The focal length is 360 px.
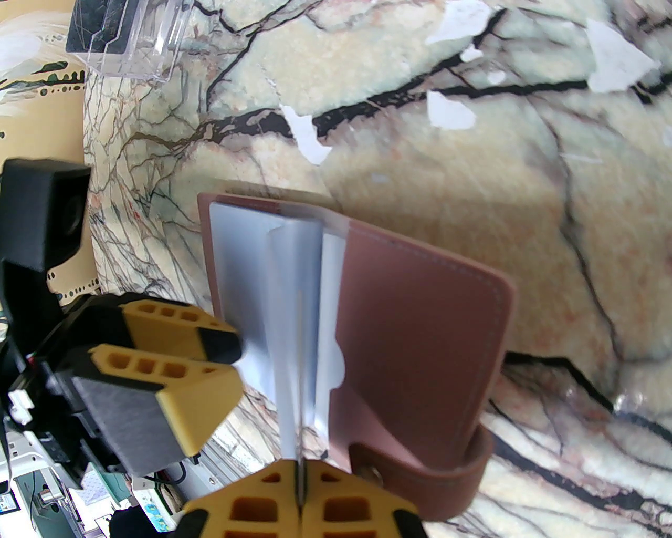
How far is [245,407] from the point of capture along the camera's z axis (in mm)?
219

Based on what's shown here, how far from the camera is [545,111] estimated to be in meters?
0.064

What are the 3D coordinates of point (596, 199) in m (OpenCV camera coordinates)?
(0.072, -0.018, 0.061)

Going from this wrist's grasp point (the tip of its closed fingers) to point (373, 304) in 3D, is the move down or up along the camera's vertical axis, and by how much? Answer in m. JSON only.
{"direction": "up", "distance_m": 0.039}

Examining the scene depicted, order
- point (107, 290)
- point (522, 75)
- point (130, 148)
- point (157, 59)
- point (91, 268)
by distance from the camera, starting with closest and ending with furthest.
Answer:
1. point (522, 75)
2. point (157, 59)
3. point (130, 148)
4. point (107, 290)
5. point (91, 268)

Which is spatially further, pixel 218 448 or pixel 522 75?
pixel 218 448

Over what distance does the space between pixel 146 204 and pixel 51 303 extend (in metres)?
0.133

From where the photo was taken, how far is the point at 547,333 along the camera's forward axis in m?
0.078

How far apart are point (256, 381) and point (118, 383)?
0.270ft

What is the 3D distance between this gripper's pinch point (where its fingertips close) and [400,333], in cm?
4.1

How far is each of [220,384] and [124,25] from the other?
0.236 meters

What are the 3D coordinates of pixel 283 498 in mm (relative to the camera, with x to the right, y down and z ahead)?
(-4, 49, 65)

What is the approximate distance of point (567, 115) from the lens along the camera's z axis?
6.0 cm

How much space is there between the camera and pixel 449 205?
9.3 centimetres

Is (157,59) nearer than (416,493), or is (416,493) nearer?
(416,493)

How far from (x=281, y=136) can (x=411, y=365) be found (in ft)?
0.324

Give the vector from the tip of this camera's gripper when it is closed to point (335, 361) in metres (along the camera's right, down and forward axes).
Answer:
(0.009, -0.017, 0.034)

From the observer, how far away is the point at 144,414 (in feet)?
0.365

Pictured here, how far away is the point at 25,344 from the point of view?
0.126 m

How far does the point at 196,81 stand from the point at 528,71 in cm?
16.9

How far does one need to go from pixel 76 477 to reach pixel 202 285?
0.462 feet

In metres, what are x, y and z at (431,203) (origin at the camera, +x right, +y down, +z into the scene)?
(0.037, -0.020, 0.097)

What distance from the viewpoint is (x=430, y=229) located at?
0.327 ft

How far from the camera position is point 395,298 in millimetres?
96

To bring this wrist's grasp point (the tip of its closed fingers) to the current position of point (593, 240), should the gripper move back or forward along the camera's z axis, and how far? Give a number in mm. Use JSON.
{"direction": "back", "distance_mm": 26}

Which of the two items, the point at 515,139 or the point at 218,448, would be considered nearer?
the point at 515,139

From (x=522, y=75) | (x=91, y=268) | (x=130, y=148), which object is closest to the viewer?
(x=522, y=75)
